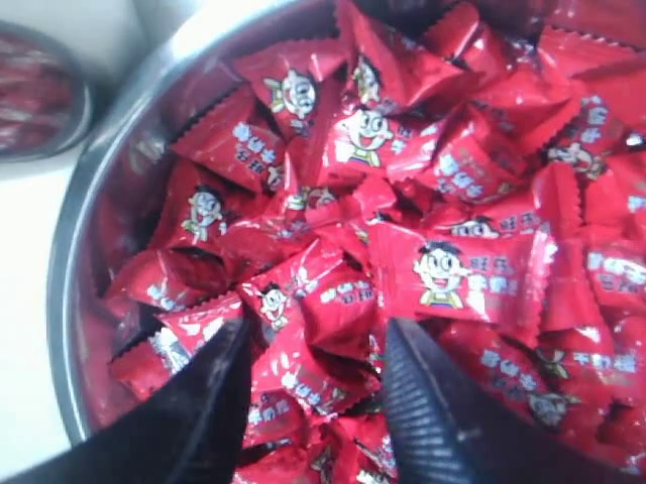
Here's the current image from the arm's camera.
Prompt: would sliding the gripper to the right take it further from the red candy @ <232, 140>? Format: JSON
Response: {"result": true}

Prompt: Which direction, right or left, gets the bowl @ <115, 192> over to the red candy? Format: JSON
Response: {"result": "right"}

